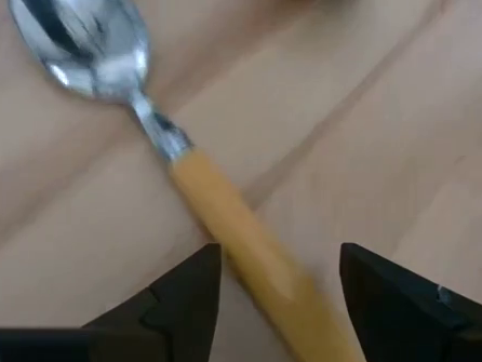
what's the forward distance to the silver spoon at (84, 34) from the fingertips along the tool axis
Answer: Roughly 4.2 centimeters
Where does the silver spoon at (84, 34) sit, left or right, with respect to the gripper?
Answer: Left
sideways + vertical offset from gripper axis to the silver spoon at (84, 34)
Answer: 6.9 centimeters to the left, 6.6 centimeters up
